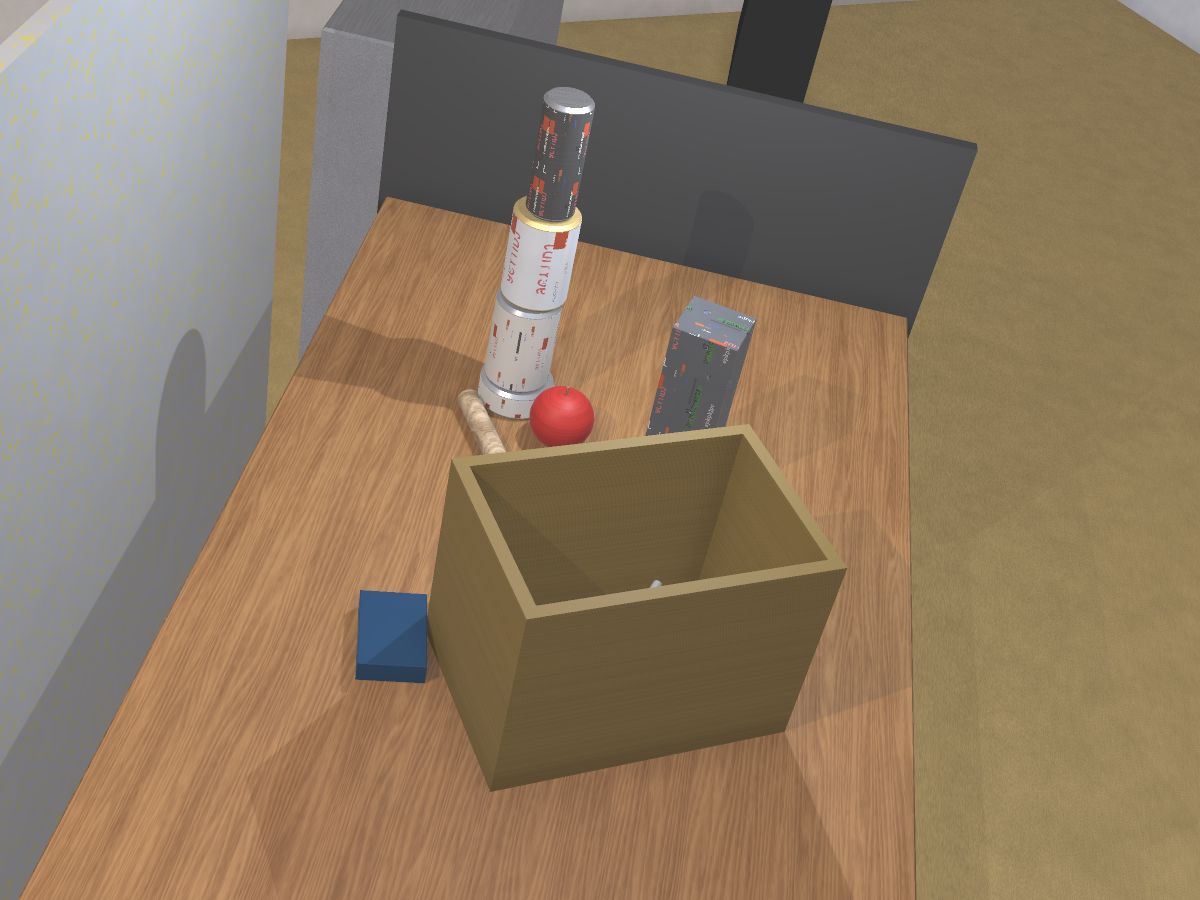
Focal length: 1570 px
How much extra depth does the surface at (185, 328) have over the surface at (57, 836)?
0.60 metres.
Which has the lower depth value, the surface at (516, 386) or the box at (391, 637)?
The box at (391, 637).
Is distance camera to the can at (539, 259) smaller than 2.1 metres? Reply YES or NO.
YES.
